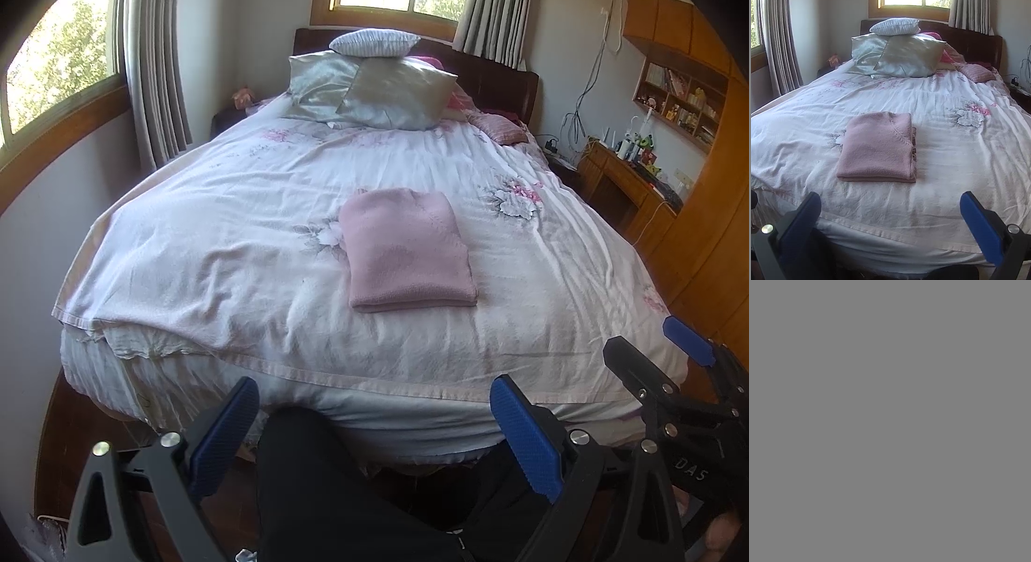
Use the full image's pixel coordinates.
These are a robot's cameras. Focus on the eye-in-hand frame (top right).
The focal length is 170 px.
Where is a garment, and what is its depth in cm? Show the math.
Location: (879, 147)
Edge pixels: (842, 145), (915, 147)
Span in the image = sqrt((915 - 842)^2 + (147 - 145)^2) = 73 px
True span ≈ 21.2 cm
Distance = focal length * true span / span in the image = 170 * 21.2 / 73 = 49.4 cm
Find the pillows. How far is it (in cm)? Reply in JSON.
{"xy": [904, 54], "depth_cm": 110.2}
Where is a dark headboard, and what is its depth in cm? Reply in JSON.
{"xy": [973, 38], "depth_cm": 155.7}
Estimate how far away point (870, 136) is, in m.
0.501
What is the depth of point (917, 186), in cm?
42.9
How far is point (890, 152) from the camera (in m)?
0.467
